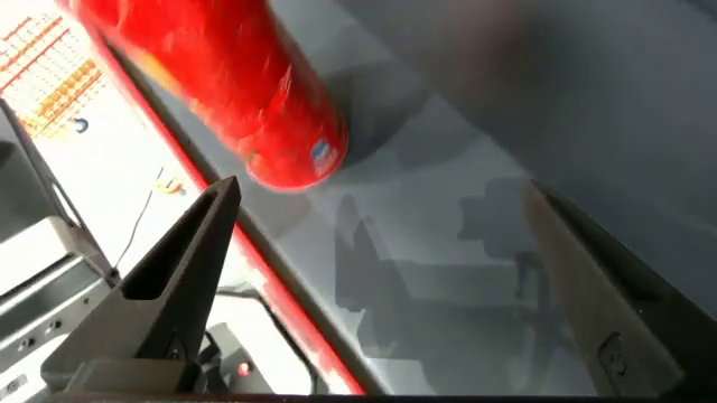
distance to pixel (491, 123) minus distance to pixel (259, 140) = 0.06 m
pixel (384, 300) depth from viewpoint = 0.22 m
depth reading for pixel (500, 227) = 0.22 m
3D dist pixel (491, 123) to pixel (310, 158) = 0.12 m
pixel (685, 375)-pixel (375, 297) closer to camera = pixel (685, 375)
pixel (310, 158) z-depth = 0.21 m
